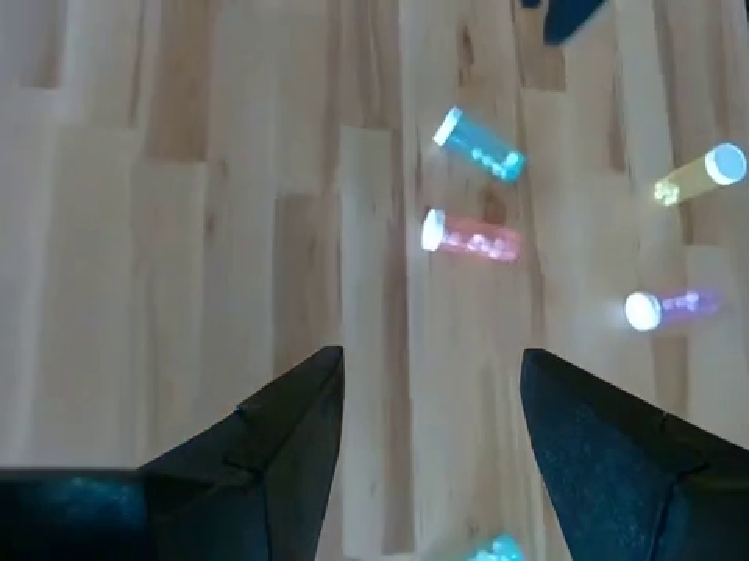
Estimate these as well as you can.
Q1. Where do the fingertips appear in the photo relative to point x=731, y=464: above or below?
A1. above

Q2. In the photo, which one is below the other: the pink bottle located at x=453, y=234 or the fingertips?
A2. the fingertips

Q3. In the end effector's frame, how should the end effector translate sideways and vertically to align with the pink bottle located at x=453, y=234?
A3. right: 2.7 centimetres; down: 3.0 centimetres

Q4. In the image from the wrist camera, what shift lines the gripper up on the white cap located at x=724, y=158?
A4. right: 20.7 centimetres; up: 2.1 centimetres

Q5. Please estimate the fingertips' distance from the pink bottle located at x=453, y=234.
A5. 24.2 centimetres

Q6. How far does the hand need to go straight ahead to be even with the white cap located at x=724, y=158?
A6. 24.6 centimetres

